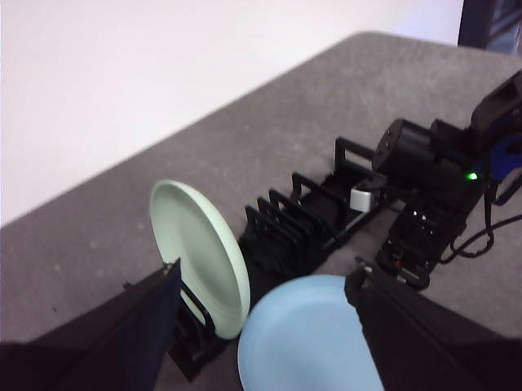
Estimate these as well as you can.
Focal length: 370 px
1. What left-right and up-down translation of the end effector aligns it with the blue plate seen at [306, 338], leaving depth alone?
right 4.8 cm, down 25.6 cm
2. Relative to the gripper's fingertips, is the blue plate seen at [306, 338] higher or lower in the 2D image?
lower
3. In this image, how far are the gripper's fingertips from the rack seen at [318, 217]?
roughly 37.0 cm
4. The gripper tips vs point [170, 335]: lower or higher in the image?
higher
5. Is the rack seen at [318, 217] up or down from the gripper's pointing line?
down
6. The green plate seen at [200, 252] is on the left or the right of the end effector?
left
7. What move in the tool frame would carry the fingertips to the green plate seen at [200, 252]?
left 8.6 cm, down 16.3 cm, forward 30.6 cm
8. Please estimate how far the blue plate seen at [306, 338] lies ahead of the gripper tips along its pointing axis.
roughly 25.6 cm
